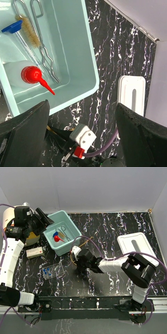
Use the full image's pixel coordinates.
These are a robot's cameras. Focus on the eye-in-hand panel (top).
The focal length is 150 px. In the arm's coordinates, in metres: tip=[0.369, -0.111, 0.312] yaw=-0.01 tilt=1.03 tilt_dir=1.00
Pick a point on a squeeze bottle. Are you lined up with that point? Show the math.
Squeeze bottle: pixel (20, 73)
Spot straight below the gripper: (3, 85)
Error right in the image ≈ 0.003 m
Error up in the image ≈ 0.029 m
Image right, in the arm's axes = (cos(yaw), sin(yaw)) = (cos(-0.01), sin(-0.01)) = (1.000, -0.010)
Image up, in the arm's axes = (-sin(yaw), cos(yaw)) = (0.010, 1.000)
Move = error right × image right + error up × image up = 0.003 × (1.000, -0.010) + 0.029 × (0.010, 1.000) = (0.003, 0.029) m
New position = tip + move = (0.369, -0.111) + (0.003, 0.029) = (0.372, -0.082) m
Distance to move = √(0.003² + 0.029²) = 0.029 m
Lined up (within 0.02 m)? 0.029 ≥ 0.02, so no
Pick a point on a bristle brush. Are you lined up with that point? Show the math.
Bristle brush: pixel (29, 29)
Spot straight below the gripper: (3, 85)
Error right in the image ≈ 0.059 m
Error up in the image ≈ 0.143 m
Image right, in the arm's axes = (cos(yaw), sin(yaw)) = (cos(-0.01), sin(-0.01)) = (1.000, -0.010)
Image up, in the arm's axes = (-sin(yaw), cos(yaw)) = (0.010, 1.000)
Move = error right × image right + error up × image up = 0.059 × (1.000, -0.010) + 0.143 × (0.010, 1.000) = (0.060, 0.142) m
New position = tip + move = (0.369, -0.111) + (0.060, 0.142) = (0.429, 0.031) m
Distance to move = √(0.060² + 0.142²) = 0.154 m
Lined up (within 0.02 m)? 0.154 ≥ 0.02, so no
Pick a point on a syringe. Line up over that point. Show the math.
Syringe: pixel (24, 43)
Spot straight below the gripper: (3, 85)
Error right in the image ≈ 0.049 m
Error up in the image ≈ 0.108 m
Image right, in the arm's axes = (cos(yaw), sin(yaw)) = (cos(-0.01), sin(-0.01)) = (1.000, -0.010)
Image up, in the arm's axes = (-sin(yaw), cos(yaw)) = (0.010, 1.000)
Move = error right × image right + error up × image up = 0.049 × (1.000, -0.010) + 0.108 × (0.010, 1.000) = (0.050, 0.108) m
New position = tip + move = (0.369, -0.111) + (0.050, 0.108) = (0.419, -0.003) m
Distance to move = √(0.050² + 0.108²) = 0.119 m
Lined up to begin with (within 0.02 m)? 0.119 ≥ 0.02, so no
